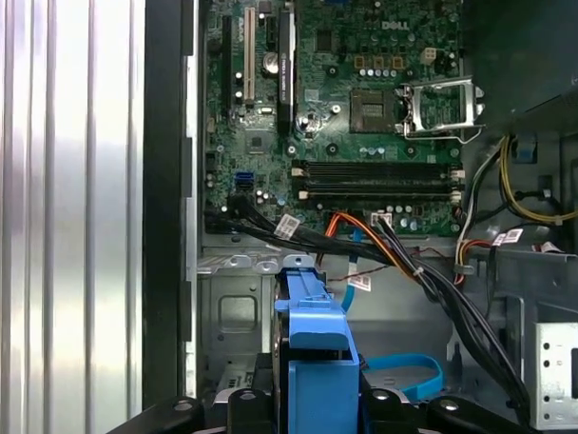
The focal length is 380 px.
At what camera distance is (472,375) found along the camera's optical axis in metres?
0.34

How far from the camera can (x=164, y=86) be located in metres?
0.20

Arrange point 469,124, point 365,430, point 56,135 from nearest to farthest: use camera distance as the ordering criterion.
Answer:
1. point 365,430
2. point 469,124
3. point 56,135

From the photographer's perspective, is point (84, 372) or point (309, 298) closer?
point (309, 298)

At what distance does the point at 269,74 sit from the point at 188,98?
0.17 m

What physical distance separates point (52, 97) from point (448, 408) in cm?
41.6

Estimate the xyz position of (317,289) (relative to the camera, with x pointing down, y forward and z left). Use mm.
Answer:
(31, 162, -12)

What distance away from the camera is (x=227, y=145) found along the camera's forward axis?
35.2 centimetres

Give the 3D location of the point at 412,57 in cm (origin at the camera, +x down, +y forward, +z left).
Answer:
(-15.3, 36.5, -11.8)

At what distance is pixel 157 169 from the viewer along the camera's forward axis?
193 millimetres

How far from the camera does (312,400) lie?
0.367ft

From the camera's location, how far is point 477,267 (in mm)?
325

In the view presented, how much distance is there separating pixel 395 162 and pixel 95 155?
11.43 inches

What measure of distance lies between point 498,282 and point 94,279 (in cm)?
36.1

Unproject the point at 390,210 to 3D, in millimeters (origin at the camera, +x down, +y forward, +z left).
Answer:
(-6, 346, -92)

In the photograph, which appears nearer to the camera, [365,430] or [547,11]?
[365,430]

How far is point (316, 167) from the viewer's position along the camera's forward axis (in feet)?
1.14

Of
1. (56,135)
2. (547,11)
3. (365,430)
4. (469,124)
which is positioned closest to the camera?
(365,430)

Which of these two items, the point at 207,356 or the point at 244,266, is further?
the point at 207,356

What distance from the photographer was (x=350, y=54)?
0.36 m

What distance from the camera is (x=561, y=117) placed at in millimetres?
299

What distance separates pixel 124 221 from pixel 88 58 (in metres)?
0.17

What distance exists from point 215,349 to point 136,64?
0.29 metres
